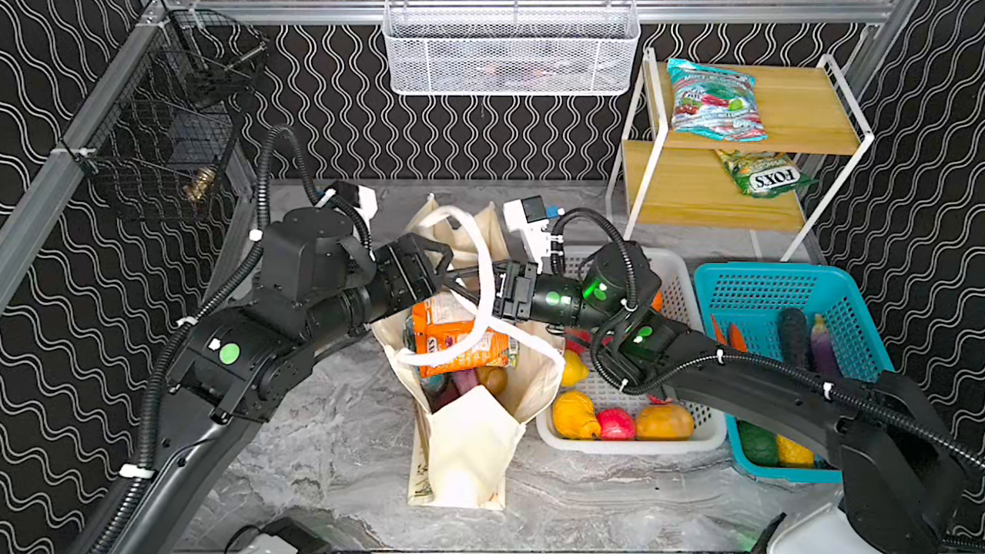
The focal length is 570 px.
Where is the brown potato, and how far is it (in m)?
(495, 377), 0.857 m
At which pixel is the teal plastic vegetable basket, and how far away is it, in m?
(740, 305), 1.011 m
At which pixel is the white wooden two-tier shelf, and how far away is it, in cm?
(737, 185), 99.2 cm
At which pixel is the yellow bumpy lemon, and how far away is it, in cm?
(574, 417), 84.5 cm
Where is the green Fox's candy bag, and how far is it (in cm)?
(763, 174), 97.8 cm
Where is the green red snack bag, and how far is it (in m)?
(718, 104), 0.820 m
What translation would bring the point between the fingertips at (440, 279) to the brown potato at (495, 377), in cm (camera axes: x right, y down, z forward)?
6.4, 15.9, 19.7
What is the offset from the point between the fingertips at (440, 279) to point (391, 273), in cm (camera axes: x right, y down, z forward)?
-3.9, -1.1, -10.0
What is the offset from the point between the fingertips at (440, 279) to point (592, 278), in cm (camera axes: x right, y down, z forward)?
16.0, -0.6, -7.9
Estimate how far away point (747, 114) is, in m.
0.817
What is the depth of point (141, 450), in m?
0.408
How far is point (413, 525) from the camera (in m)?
0.816
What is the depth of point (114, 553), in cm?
38.3
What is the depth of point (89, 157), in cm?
72.0
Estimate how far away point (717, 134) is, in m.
0.807
